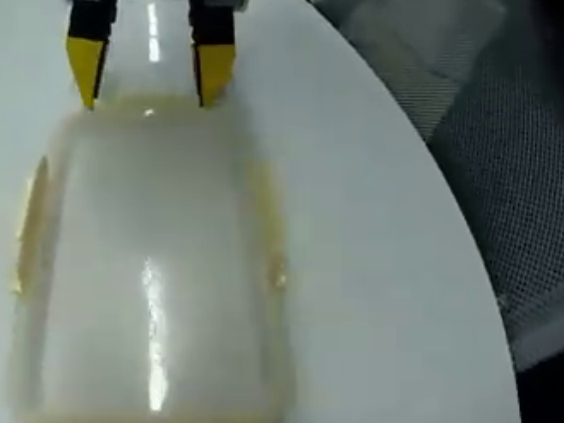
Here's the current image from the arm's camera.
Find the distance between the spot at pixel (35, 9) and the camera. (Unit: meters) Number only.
0.307
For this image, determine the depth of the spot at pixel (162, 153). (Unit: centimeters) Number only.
18.8
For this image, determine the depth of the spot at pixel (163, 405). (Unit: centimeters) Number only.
11.3
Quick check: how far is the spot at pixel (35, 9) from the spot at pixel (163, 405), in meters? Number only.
0.437
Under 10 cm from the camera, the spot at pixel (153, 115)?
No.
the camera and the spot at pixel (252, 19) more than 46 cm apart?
No.
